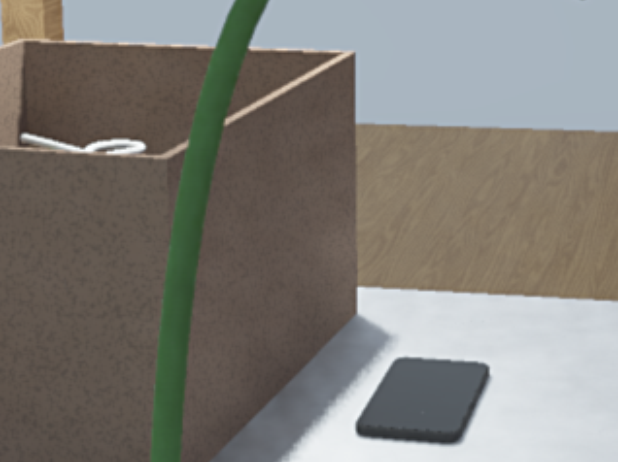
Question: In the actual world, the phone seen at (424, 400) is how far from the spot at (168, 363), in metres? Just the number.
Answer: 0.56

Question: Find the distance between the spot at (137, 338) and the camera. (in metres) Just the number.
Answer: 1.19

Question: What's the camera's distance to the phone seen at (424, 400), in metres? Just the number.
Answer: 1.35

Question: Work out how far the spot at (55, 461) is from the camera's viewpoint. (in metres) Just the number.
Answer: 1.23

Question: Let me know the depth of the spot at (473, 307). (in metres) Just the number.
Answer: 1.59

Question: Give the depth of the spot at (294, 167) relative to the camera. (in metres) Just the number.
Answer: 1.39

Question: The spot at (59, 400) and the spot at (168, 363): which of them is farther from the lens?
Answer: spot at (59, 400)

